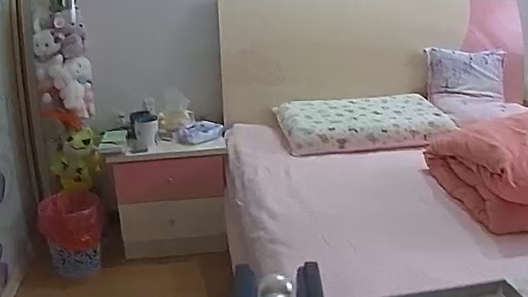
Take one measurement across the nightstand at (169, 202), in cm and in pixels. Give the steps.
Actual size ≈ 46.3 cm
Edges: (164, 141), (174, 255)
Apparent size = sqrt((174 - 164)^2 + (255 - 141)^2) = 114 px
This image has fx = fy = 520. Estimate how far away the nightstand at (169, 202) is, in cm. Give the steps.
Depth = focal length * actual size / apparent size = 520 * 46.3 / 114 = 211.2 cm
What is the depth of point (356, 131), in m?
1.88
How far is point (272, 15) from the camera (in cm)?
217.3
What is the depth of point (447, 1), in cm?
228.5
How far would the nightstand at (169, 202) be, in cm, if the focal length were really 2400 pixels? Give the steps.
Depth = focal length * actual size / apparent size = 2400 * 46.3 / 114 = 974.7 cm
